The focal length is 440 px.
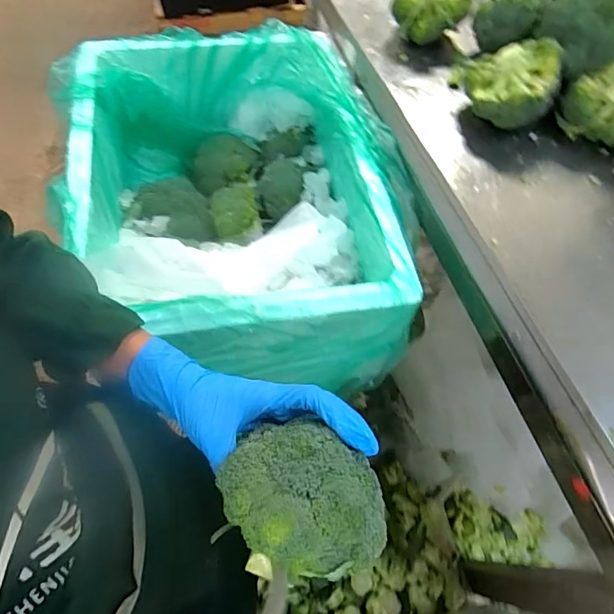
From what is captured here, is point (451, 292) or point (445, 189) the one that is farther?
point (451, 292)

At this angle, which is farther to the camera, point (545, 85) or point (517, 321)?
point (545, 85)

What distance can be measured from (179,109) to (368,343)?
0.509m

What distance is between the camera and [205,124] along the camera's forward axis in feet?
2.643

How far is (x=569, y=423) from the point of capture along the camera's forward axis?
43.2 cm

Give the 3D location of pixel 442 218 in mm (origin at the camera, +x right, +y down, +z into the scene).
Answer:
(175, -114, 573)

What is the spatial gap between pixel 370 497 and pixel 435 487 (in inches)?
26.47

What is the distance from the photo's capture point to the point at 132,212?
0.703m

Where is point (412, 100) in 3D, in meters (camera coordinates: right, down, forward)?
(0.158, -0.309, 0.666)

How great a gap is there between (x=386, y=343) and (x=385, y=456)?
418 mm

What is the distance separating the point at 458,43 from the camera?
0.677 metres

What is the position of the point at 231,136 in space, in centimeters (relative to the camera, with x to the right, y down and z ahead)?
(-13.6, -30.9, 80.3)

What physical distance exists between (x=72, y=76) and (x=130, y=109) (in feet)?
0.356

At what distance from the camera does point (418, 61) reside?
0.685m

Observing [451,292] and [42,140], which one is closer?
[451,292]

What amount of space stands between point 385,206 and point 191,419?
37.7 cm

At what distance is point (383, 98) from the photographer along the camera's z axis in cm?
64.2

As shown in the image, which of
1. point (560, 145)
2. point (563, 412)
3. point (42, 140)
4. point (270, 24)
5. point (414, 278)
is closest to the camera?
point (563, 412)

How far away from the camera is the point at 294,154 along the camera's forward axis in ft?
2.607

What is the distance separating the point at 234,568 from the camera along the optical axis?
23.25 inches

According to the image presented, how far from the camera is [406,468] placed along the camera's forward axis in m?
0.912

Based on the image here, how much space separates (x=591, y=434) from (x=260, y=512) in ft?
1.087

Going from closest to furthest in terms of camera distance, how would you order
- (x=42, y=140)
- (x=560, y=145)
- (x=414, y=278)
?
(x=414, y=278)
(x=560, y=145)
(x=42, y=140)
